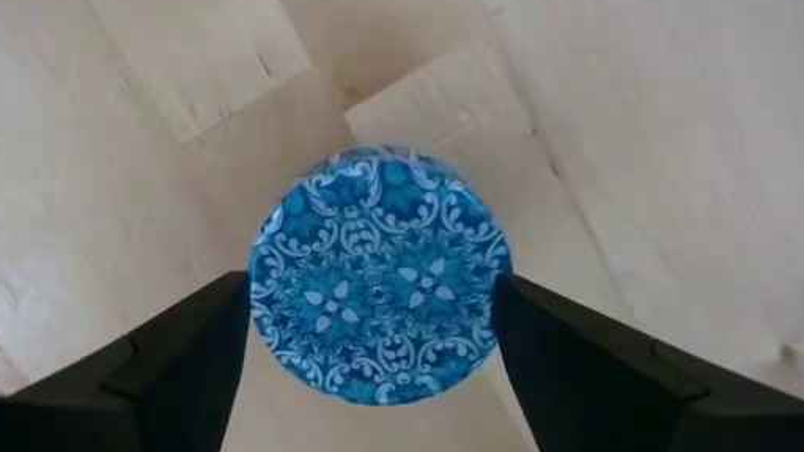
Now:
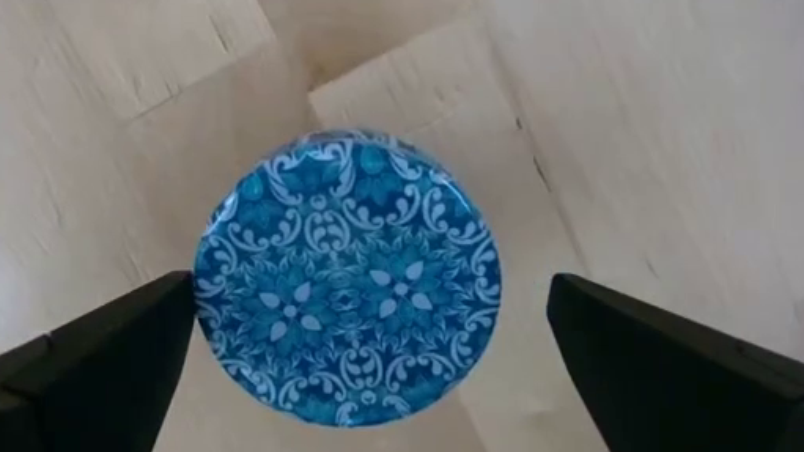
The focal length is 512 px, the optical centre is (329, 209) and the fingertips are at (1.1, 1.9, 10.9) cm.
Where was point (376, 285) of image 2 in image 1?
[405, 281]
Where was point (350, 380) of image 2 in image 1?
[386, 364]
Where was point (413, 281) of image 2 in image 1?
[436, 275]
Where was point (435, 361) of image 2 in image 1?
[459, 344]
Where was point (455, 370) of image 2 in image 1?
[478, 351]
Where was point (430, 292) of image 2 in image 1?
[451, 284]
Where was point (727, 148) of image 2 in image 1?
[728, 143]
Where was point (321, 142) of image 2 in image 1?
[351, 160]
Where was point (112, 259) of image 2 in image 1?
[175, 265]
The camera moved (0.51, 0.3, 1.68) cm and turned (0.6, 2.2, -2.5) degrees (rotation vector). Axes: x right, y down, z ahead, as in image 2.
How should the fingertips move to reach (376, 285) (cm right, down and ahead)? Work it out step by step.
Same point in image 1: (405, 281)
Lens distortion: small
Without the rotation = (405, 281) rotated by (-0.6, -2.2, 2.5) degrees = (382, 289)
Parallax in x = 382 - 376 = 6 px, too small to triangulate
Depth by eye ≈ 10.1 cm
Right of the camera = (x - centre x) × depth / focal length = (376 - 329) × 10.1 / 512 = 0.9 cm
Down from the camera = (y - centre y) × depth / focal length = (285 - 209) × 10.1 / 512 = 1.5 cm
From the fingertips = (right, down, depth) - fingertips = (0.9, 1.5, 10.1) - (1.1, 1.9, 10.9) = (-0.2, -0.4, -0.8) cm
Would the fingertips close on that exact spot? yes
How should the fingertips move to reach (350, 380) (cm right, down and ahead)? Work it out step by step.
Same point in image 1: (386, 364)
Lens distortion: small, but the shift is too small to rely on once the turn is undone
Depth by eye ≈ 10.7 cm
Right of the camera = (x - centre x) × depth / focal length = (350 - 329) × 10.7 / 512 = 0.4 cm
Down from the camera = (y - centre y) × depth / focal length = (380 - 209) × 10.7 / 512 = 3.6 cm
From the fingertips = (right, down, depth) - fingertips = (0.4, 3.6, 10.7) - (1.1, 1.9, 10.9) = (-0.7, 1.7, -0.2) cm
Would the fingertips close on that exact spot? maybe
